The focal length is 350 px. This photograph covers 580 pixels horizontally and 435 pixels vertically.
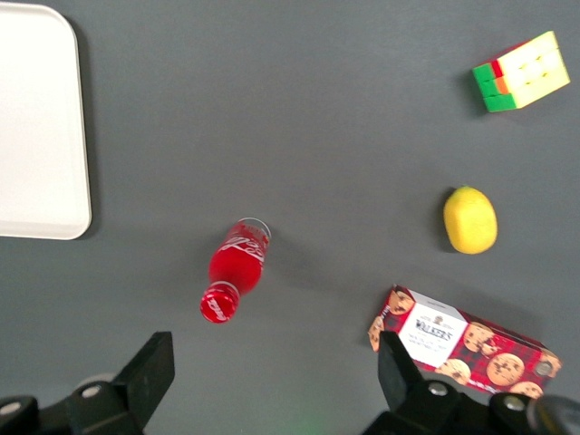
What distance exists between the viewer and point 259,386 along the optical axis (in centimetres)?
50.5

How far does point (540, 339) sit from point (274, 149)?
45.8 centimetres

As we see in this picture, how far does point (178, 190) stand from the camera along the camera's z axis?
436mm

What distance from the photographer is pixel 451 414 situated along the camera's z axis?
0.280 feet

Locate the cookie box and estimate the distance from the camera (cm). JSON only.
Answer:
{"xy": [463, 342], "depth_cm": 44.6}

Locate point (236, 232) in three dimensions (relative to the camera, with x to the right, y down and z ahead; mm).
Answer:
(-64, 16, 393)

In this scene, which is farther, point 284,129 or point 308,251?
point 308,251

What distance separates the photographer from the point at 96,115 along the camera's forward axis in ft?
1.36

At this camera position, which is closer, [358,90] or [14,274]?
[358,90]

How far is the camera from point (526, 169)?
1.419ft

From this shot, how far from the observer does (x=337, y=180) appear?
434 mm

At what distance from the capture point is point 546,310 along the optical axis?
47.9 cm

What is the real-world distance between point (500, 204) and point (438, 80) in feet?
0.58

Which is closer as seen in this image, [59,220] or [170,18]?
[170,18]

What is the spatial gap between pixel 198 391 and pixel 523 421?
20.10 inches

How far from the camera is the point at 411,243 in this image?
45.4 centimetres

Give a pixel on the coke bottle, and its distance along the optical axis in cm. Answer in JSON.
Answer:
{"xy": [232, 272], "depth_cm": 31.9}

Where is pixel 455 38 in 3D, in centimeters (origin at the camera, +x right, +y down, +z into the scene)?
(18.4, -20.5, 39.6)

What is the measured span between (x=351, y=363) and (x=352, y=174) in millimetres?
271
